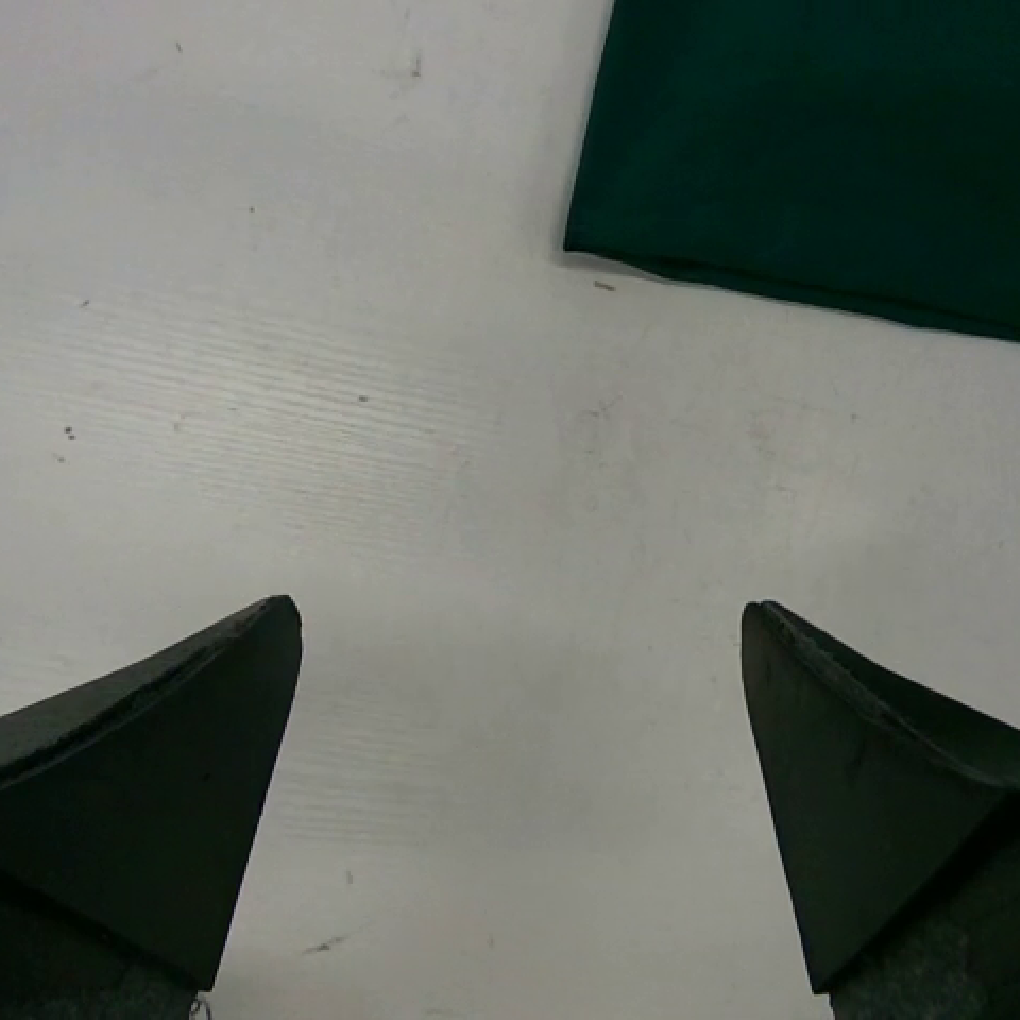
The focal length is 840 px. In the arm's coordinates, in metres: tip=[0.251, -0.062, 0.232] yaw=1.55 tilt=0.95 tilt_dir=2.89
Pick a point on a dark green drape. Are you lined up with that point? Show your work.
Dark green drape: pixel (995, 168)
Going straight down, the gripper lands at: (392, 574)
Gap right in the image: about 0.287 m
Gap up in the image: about 0.202 m
Image right, in the arm's axes = (cos(yaw), sin(yaw)) = (cos(1.55), sin(1.55)) = (0.021, 1.000)
Image up, in the arm's axes = (-sin(yaw), cos(yaw)) = (-1.000, 0.021)
Move = gap right * image right + gap up * image up = 0.287 * (0.021, 1.000) + 0.202 * (-1.000, 0.021) = (-0.196, 0.291) m
Goal = tip + move = (0.251, -0.062) + (-0.196, 0.291) = (0.055, 0.229) m
Length of the move = sqrt((-0.196)^2 + 0.291^2) = 0.351 m
Lined up (within 0.02 m)? 0.351 >= 0.02, so no
